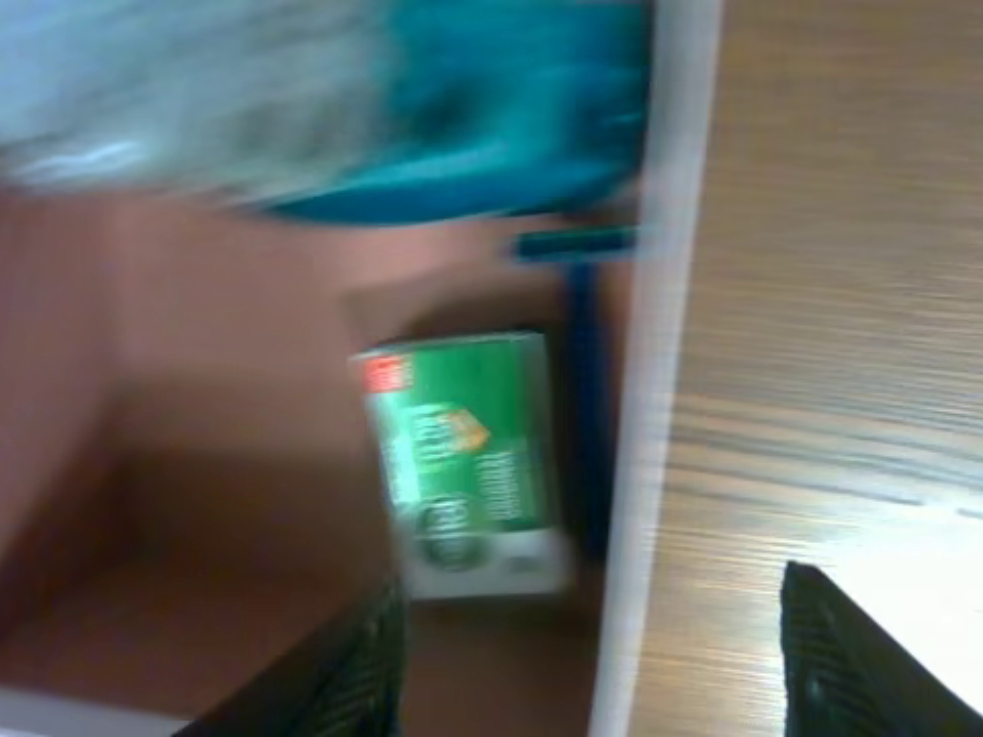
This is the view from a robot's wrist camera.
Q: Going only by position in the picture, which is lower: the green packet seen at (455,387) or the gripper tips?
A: the gripper tips
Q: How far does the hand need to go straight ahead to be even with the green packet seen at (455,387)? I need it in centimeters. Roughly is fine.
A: 11 centimeters
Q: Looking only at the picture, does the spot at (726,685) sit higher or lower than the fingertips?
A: lower
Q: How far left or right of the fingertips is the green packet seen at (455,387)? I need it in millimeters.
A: 36 millimeters to the left
